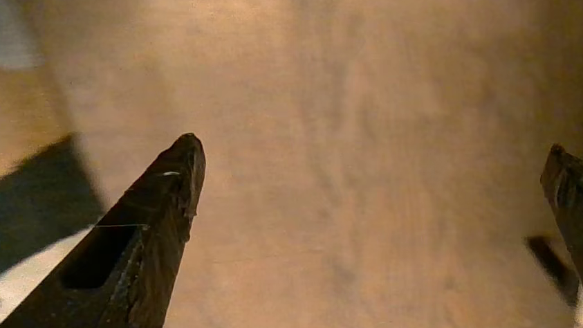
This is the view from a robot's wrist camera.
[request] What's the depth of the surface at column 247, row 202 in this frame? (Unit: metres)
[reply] 0.457 metres
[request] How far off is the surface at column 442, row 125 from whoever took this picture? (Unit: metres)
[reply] 0.418 metres
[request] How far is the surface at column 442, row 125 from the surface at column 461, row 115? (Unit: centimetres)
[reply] 2.0 centimetres
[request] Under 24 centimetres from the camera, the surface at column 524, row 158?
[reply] nope
